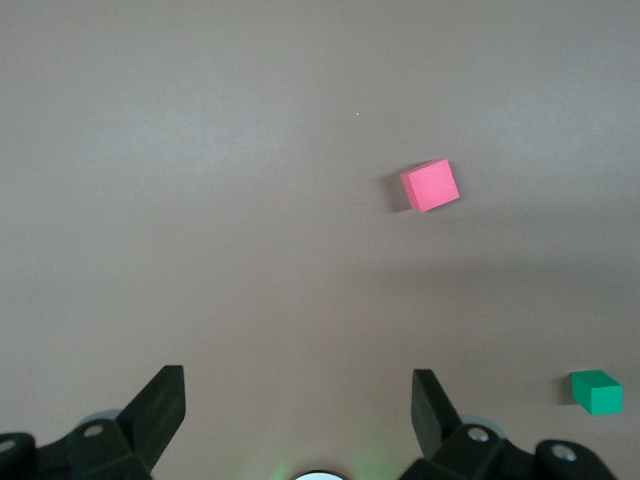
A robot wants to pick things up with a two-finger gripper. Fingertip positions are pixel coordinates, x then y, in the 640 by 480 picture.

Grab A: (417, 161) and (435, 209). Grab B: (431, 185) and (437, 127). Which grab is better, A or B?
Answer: A

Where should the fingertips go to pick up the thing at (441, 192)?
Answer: [[400, 195], [456, 176]]

